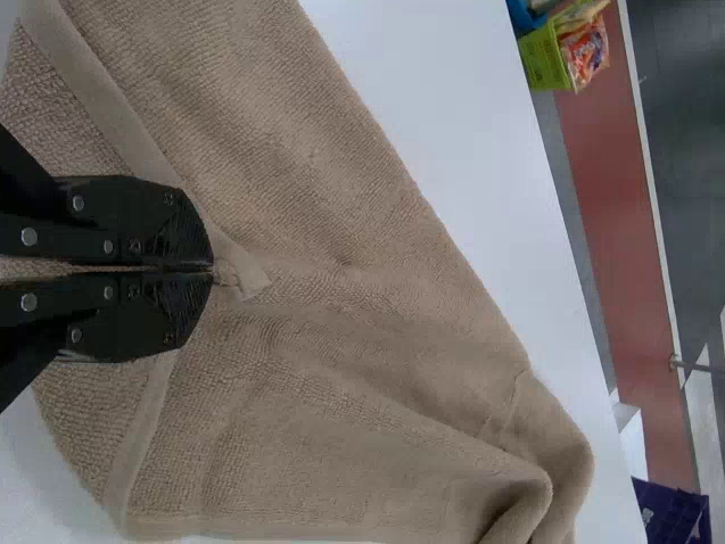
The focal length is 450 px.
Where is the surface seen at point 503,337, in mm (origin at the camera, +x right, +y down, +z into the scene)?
(105, 49, 332)

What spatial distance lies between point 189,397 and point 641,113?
3.00 m

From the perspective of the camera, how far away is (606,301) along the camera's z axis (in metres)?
2.31

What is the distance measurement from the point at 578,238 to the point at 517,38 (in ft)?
3.08

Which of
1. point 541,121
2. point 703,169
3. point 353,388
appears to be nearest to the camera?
point 353,388

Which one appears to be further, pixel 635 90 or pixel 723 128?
pixel 723 128

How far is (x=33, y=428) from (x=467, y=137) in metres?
0.31

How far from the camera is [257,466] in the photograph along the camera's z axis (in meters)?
0.23

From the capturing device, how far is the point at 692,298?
3170mm

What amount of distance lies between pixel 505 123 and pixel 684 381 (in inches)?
143.26

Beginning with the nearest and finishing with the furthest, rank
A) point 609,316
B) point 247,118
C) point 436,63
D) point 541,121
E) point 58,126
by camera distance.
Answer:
point 58,126 < point 247,118 < point 436,63 < point 541,121 < point 609,316

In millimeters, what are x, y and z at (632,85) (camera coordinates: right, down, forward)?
(1477, -1021, 2413)

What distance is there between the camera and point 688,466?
3.28 metres

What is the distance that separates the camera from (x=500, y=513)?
35.2 cm

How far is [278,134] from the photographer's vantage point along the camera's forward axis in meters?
0.22

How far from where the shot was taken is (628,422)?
203.5cm

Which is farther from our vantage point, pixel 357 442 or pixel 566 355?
pixel 566 355

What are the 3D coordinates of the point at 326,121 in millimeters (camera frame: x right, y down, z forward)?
(-20, -81, 239)

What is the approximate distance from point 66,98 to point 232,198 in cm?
7.6

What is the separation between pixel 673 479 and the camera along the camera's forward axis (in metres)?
3.08

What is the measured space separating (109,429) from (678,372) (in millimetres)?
3741

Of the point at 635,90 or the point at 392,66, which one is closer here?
the point at 392,66

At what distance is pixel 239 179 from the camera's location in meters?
0.22
